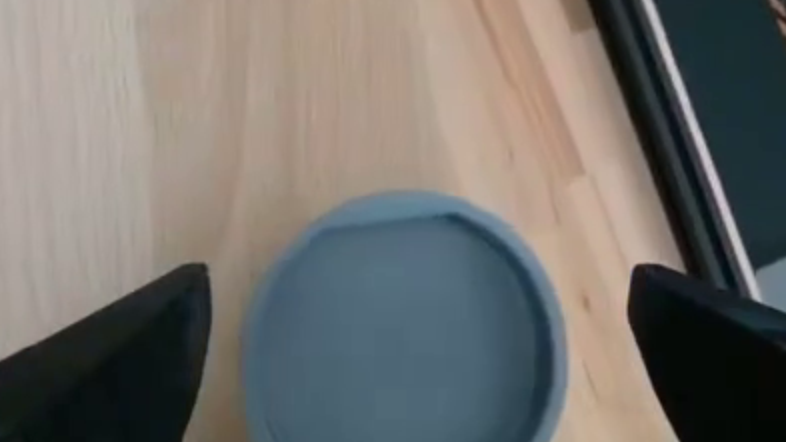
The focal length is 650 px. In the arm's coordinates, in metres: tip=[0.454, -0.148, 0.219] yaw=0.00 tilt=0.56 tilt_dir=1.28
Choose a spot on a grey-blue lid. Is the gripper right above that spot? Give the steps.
Grey-blue lid: pixel (403, 345)
Going straight down, the gripper lands at: (404, 286)
Gap right in the image: about 0.000 m
Gap up in the image: about -0.011 m
Image right, in the arm's axes = (cos(yaw), sin(yaw)) = (cos(0.00), sin(0.00)) = (1.000, 0.000)
Image up, in the arm's axes = (-sin(yaw), cos(yaw)) = (0.000, 1.000)
Move = gap right * image right + gap up * image up = 0.000 * (1.000, 0.000) + (-0.011) * (0.000, 1.000) = (0.000, -0.011) m
New position = tip + move = (0.454, -0.148) + (0.000, -0.011) = (0.454, -0.159) m
Length of the move = sqrt(0.000^2 + (-0.011)^2) = 0.011 m
Lined up (within 0.02 m)? 0.011 < 0.02, so yes
